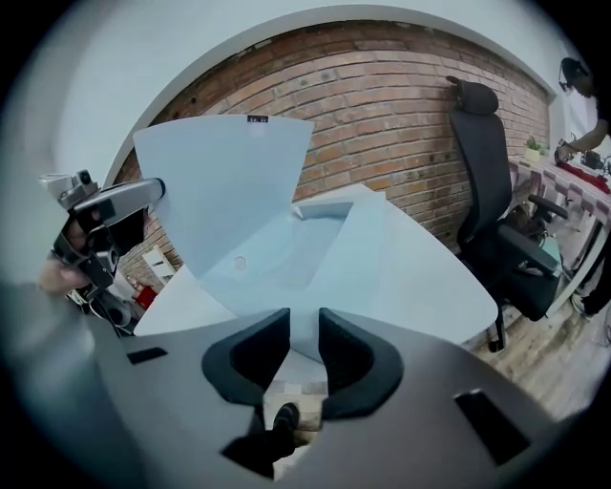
Give me the range from the camera to the point at [330, 197]. Give it in inches.
21.2
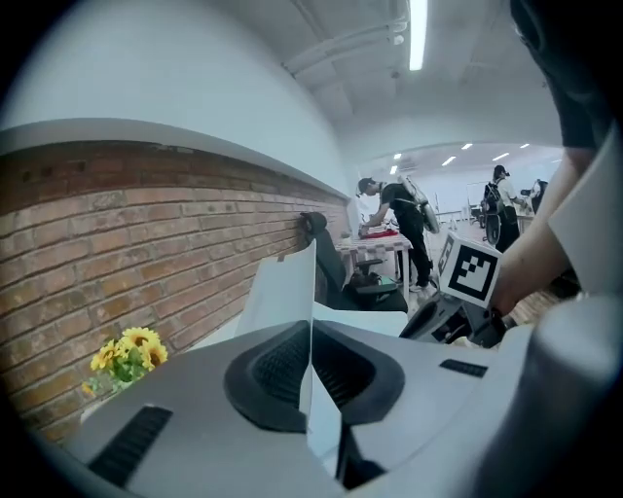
Give me the range from the camera to the point at [331, 193]. Give it in inches.
71.6
